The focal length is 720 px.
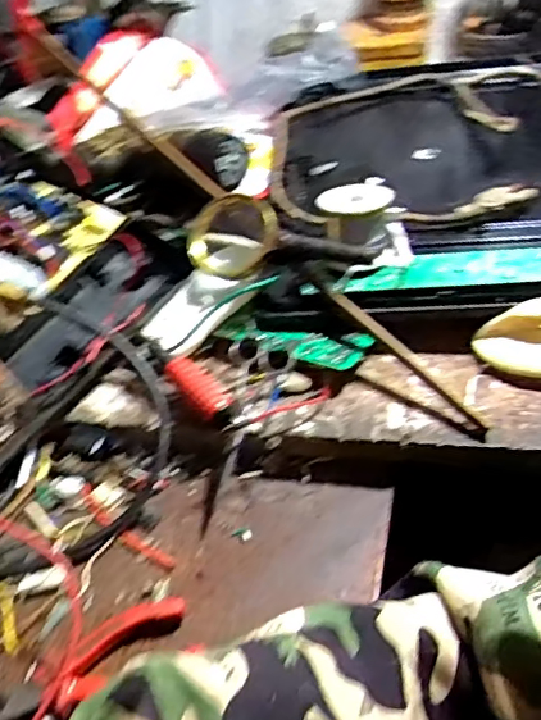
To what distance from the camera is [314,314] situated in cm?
54.0

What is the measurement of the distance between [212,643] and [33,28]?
0.620 metres

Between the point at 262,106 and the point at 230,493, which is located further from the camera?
the point at 262,106

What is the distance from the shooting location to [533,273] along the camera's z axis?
1.804 feet

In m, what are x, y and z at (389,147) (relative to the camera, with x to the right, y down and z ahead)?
(0.127, -0.227, 0.791)

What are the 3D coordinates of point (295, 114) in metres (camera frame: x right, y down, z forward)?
(0.026, -0.254, 0.764)

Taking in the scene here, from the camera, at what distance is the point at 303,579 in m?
0.441

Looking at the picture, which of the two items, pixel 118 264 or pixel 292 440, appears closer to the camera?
pixel 292 440

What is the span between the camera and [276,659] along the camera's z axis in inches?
11.71

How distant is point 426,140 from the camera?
2.597ft

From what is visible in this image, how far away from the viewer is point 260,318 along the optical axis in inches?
21.46

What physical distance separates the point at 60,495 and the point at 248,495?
12.9cm

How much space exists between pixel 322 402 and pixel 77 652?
22.8 centimetres

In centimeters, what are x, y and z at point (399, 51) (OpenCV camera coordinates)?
(14.3, -34.1, 82.3)

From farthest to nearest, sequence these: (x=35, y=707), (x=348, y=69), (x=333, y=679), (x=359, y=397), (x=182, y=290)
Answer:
(x=348, y=69) → (x=182, y=290) → (x=359, y=397) → (x=35, y=707) → (x=333, y=679)

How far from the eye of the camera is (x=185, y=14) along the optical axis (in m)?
0.851

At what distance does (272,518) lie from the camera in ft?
1.562

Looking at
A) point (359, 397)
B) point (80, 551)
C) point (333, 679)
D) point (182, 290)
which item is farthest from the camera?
point (182, 290)

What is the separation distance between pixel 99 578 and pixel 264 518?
113mm

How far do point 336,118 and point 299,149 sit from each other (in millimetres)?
79

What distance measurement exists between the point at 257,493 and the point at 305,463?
4.2 centimetres

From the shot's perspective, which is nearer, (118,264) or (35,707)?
(35,707)

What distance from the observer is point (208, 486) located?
500mm
